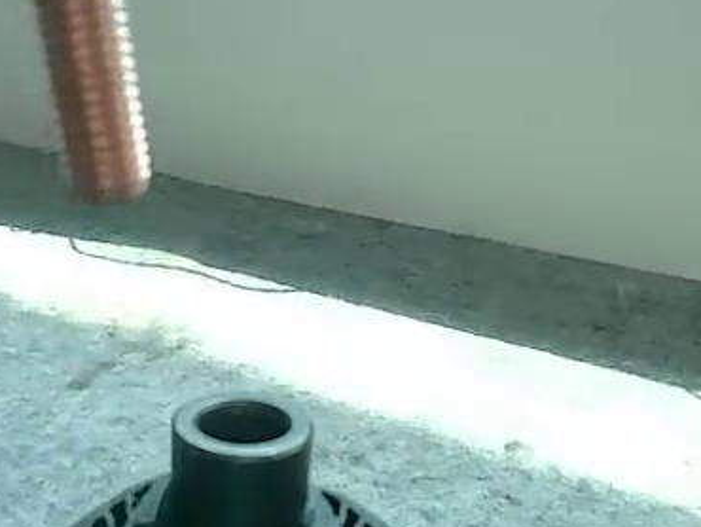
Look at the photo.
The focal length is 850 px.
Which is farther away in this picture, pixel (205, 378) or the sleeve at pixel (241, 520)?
pixel (205, 378)
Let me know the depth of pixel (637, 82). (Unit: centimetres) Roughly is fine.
about 44 centimetres
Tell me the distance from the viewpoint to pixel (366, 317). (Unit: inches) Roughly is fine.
about 17 inches
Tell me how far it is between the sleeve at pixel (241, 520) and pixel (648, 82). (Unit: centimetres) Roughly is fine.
about 39 centimetres
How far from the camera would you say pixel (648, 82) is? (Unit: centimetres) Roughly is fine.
about 44 centimetres
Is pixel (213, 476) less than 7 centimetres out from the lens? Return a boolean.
false
